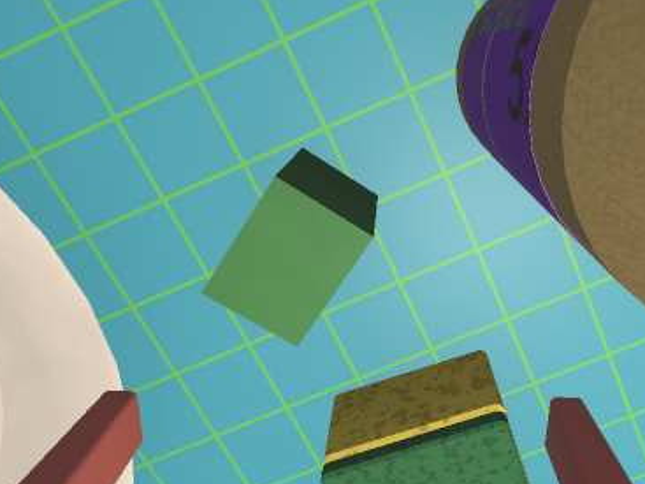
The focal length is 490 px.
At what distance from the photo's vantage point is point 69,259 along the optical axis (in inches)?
7.35

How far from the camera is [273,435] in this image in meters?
0.204

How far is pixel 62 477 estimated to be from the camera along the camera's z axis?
0.105m

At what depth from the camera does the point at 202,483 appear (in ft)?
0.708

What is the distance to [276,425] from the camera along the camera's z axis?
202 mm

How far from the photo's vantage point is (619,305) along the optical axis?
165mm

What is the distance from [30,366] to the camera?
0.193m

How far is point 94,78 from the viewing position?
0.162 m

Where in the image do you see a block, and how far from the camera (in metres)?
(296, 247), 0.131 metres

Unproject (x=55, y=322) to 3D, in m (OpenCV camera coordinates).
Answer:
(-0.080, 0.023, 0.176)
